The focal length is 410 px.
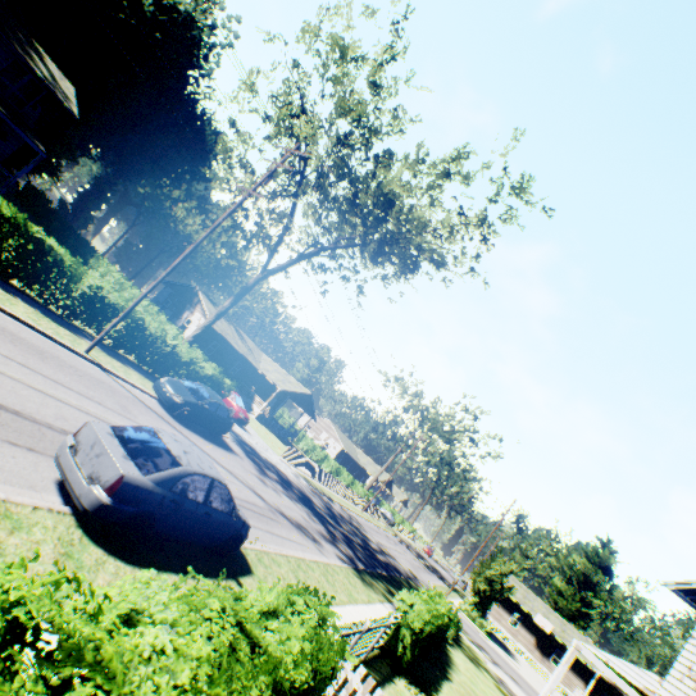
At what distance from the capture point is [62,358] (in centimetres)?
1248

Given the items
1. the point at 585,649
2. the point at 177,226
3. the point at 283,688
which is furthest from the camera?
the point at 177,226

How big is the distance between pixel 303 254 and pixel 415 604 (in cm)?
1883

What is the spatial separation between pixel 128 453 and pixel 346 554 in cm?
1742

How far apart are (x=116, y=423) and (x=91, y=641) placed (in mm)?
10127

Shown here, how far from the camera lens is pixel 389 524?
71.6 m

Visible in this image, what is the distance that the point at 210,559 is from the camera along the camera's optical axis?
8.76 m

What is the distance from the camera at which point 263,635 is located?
4408 mm

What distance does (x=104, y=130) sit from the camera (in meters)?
50.0

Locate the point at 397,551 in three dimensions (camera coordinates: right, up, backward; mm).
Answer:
(5024, -21100, -43515)

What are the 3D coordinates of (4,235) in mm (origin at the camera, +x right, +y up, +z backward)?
(-12907, 4239, -14522)

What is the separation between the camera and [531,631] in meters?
49.7

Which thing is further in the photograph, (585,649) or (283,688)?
(585,649)

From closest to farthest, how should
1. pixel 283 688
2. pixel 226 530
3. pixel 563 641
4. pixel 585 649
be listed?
1. pixel 283 688
2. pixel 226 530
3. pixel 585 649
4. pixel 563 641

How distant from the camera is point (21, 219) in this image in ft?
45.6

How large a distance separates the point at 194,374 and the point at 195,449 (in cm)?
1574

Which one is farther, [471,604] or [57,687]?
[471,604]

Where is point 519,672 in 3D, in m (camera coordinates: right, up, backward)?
(14.27, -27.19, -36.09)

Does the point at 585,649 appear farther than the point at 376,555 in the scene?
No

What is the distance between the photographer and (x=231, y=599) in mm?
4077

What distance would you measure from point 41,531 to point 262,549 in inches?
288

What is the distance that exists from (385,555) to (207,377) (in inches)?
802

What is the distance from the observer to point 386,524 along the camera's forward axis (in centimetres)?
6523
